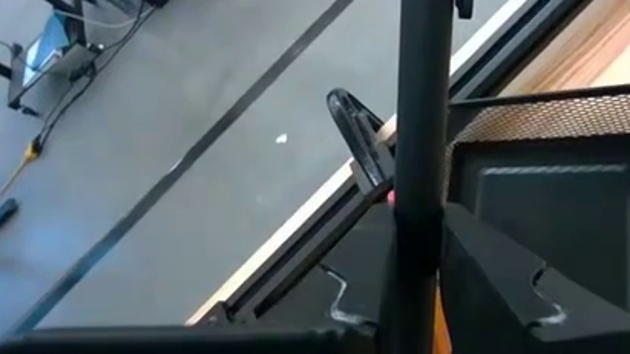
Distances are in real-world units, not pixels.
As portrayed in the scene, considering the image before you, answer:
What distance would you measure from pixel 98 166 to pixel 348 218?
7.482ft

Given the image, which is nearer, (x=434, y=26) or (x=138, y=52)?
(x=434, y=26)

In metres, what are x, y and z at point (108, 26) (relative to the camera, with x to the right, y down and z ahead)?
(-1.077, -0.796, 2.723)

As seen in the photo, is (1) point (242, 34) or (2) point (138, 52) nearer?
(1) point (242, 34)

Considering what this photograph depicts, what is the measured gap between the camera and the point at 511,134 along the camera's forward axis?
0.256 meters

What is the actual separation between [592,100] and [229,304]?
242mm

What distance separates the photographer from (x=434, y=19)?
86 mm

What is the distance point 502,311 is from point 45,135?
311.6 cm

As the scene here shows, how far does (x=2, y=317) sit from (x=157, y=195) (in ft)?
3.097

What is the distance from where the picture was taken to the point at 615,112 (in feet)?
0.689

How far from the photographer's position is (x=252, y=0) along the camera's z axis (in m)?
2.169

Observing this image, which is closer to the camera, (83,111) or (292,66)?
(292,66)

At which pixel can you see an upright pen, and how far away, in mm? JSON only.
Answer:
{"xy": [428, 48], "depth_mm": 88}

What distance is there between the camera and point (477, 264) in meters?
0.076

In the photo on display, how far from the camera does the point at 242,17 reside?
2161mm

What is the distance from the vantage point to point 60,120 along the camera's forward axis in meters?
2.794

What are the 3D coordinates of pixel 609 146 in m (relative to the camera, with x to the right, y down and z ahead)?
(0.146, -0.015, 0.228)

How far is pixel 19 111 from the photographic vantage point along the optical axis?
3134 millimetres
